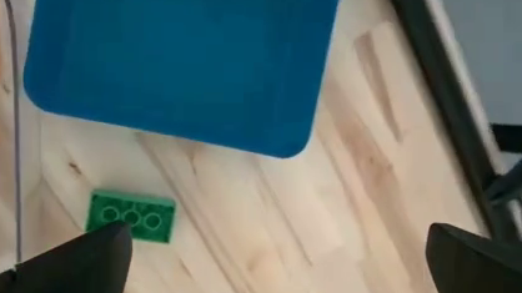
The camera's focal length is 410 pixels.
Given the fingertips' 0.18 m straight-line range, does the big blue tray at (177, 50) lie out of range? Return a boolean.
true
Which direction in the image, down or up, should the big blue tray at (177, 50) be moved toward the green brick at (147, 212)?
down
As pictured, are the gripper fingers to the right or the left of the green brick at (147, 212)?
right
